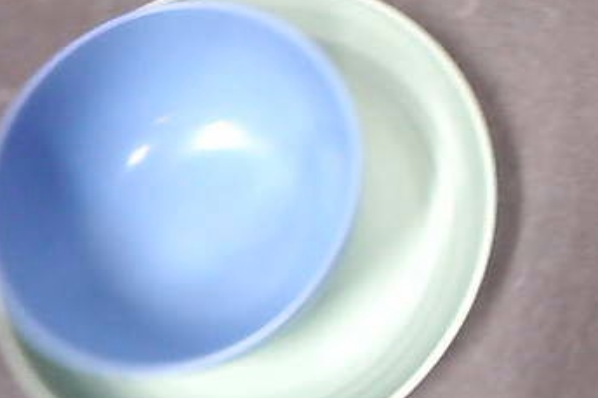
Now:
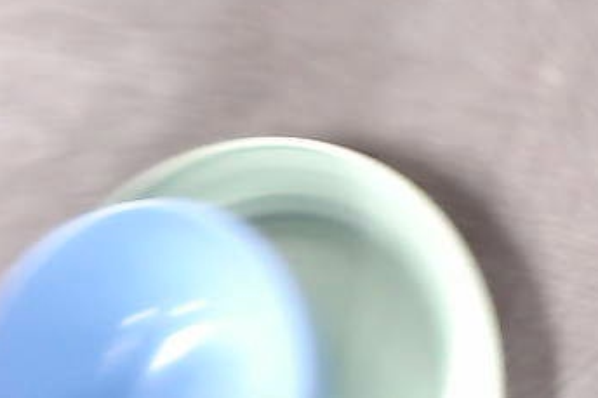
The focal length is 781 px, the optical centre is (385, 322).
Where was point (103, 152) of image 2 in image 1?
out of view
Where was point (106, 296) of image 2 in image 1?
out of view
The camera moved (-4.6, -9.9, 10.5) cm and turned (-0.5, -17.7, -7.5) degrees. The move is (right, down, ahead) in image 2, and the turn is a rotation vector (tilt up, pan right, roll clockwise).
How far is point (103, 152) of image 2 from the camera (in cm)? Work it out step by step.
Match in image 1: out of view, so can't triangulate
Depth ≈ 35.9 cm
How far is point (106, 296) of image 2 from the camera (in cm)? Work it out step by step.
Match in image 1: out of view, so can't triangulate
Depth ≈ 28.7 cm
